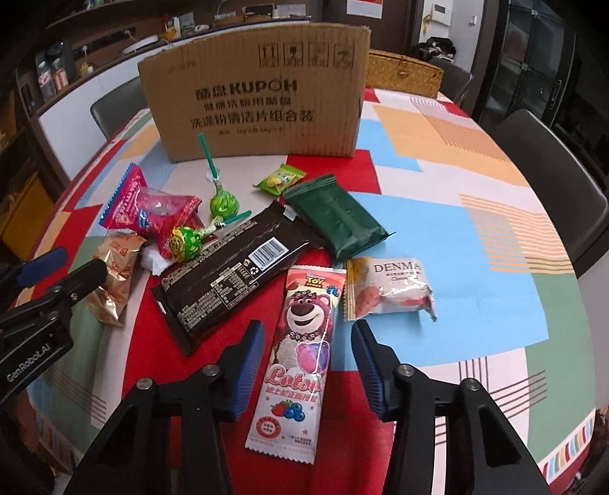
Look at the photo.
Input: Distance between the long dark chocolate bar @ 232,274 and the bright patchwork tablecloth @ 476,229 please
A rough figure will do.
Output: approximately 23 centimetres
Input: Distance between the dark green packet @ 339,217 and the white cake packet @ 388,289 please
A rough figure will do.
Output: approximately 8 centimetres
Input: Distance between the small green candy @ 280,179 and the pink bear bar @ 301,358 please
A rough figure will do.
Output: approximately 15 centimetres
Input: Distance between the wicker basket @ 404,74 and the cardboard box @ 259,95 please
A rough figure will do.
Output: approximately 45 centimetres
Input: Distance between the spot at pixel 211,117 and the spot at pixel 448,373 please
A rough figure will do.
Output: approximately 31 centimetres
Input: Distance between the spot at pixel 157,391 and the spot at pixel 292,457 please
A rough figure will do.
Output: approximately 8 centimetres
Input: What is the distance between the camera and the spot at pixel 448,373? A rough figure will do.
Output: approximately 13 centimetres
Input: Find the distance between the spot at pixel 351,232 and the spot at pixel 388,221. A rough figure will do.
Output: approximately 5 centimetres
